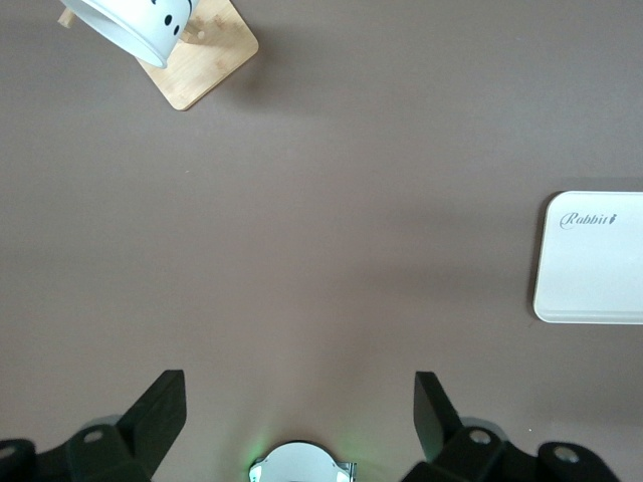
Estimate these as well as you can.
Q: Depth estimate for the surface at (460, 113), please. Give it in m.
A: approx. 0.589 m
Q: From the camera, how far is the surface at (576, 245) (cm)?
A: approx. 62.5 cm
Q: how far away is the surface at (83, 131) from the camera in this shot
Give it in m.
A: approx. 0.608 m
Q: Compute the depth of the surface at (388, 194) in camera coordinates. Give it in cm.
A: approx. 61.8 cm
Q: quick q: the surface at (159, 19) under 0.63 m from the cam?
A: yes
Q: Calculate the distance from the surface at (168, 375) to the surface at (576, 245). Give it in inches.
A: approx. 26.4 in
